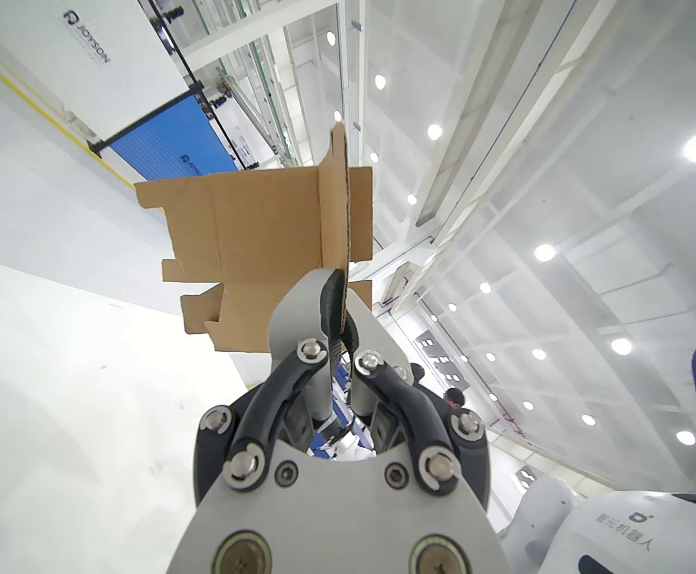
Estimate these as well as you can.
Operator: Relative to the camera, is pixel (78,194) farther off than pixel (542,78)? Yes or no?
Robot: no
Operator: Need depth of pixel (522,302) from the camera.
Robot: 4.26 m
Operator: If I'm looking through this camera, how far away is pixel (552,35)?
Robot: 2.07 m
Operator: From the camera, how far is pixel (552,385)?
Robot: 4.56 m
Operator: Estimate depth: pixel (390,183).
Robot: 5.35 m
Operator: Work out how far pixel (222,69) is from the camera's viewpoint.
Robot: 4.62 m
